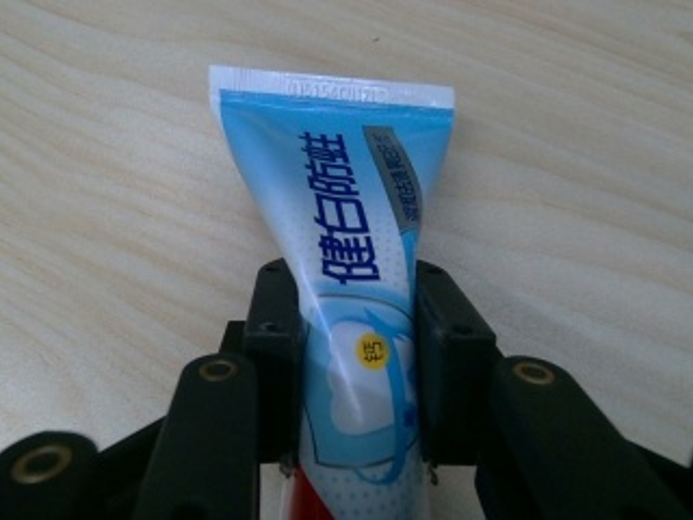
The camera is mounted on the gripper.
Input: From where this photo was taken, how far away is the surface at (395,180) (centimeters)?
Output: 9.2cm
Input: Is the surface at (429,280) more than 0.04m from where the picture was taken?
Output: Yes
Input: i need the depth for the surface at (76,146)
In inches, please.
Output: 5.2in
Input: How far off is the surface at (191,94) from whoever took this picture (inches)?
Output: 5.4in
